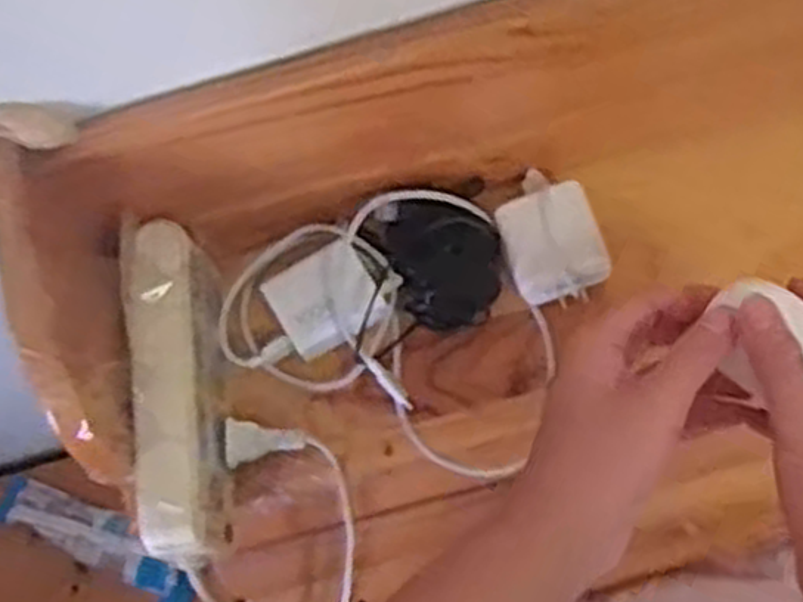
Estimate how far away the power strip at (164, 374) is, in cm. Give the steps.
Opposite edges: (166, 218), (184, 571)
Actual size ≈ 18.0 cm
Size in pixels = √((184 − 166)² + (571 − 218)²) = 353 px
Focal length ≈ 1100 px
Distance from the camera = focal length × actual size ÷ size in pixels = 1100 × 18.0 ÷ 353 = 56.1 cm
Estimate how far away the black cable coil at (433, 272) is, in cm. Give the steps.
Opposite edges: (360, 236), (500, 236)
Actual size ≈ 8.0 cm
Size in pixels = 500 − 360 = 140 px
Distance from the camera = focal length × actual size ÷ size in pixels = 1100 × 8.0 ÷ 140 = 62.9 cm
